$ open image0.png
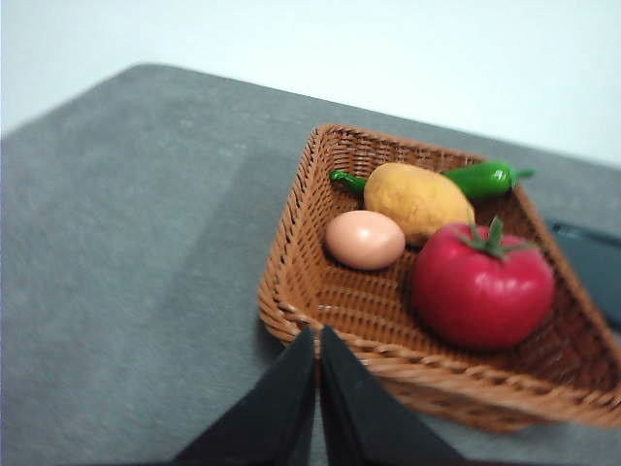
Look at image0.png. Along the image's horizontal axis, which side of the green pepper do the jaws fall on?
left

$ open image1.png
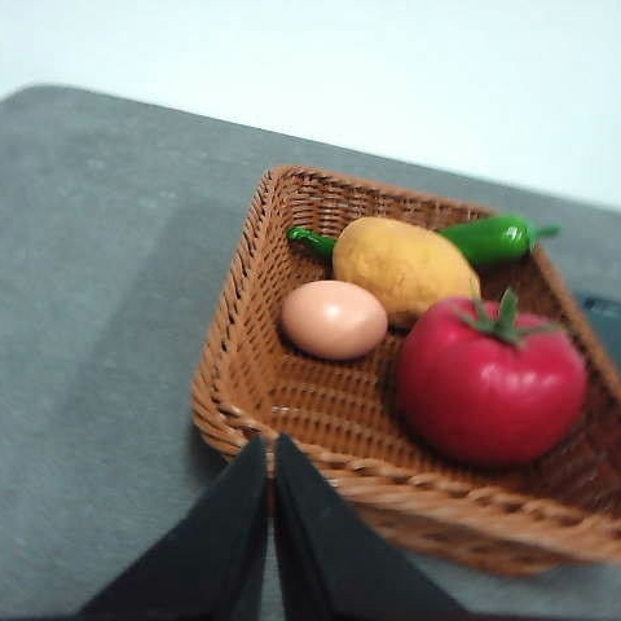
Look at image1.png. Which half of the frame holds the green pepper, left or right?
right

